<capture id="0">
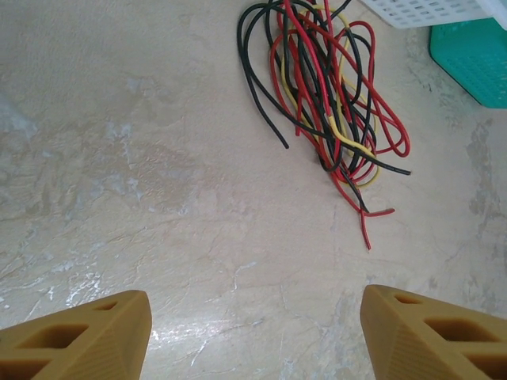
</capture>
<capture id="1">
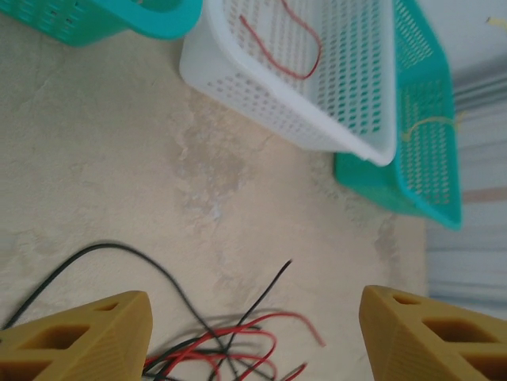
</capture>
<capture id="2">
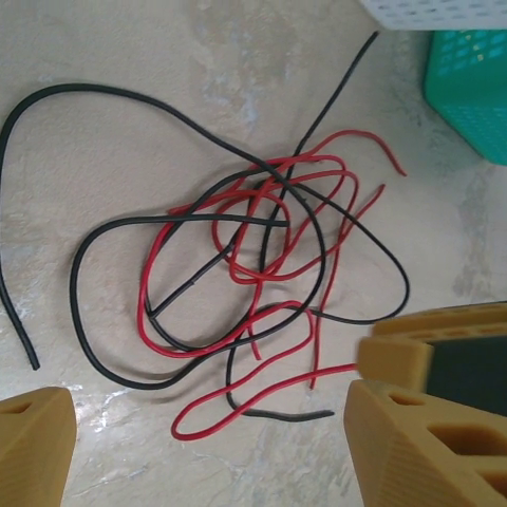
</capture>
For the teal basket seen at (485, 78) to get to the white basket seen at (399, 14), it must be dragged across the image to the left.
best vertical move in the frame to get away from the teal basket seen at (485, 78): down
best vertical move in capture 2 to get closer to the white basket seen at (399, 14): up
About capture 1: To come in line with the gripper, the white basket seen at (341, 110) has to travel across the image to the left.
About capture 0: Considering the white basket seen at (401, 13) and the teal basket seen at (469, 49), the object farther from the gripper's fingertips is the teal basket.
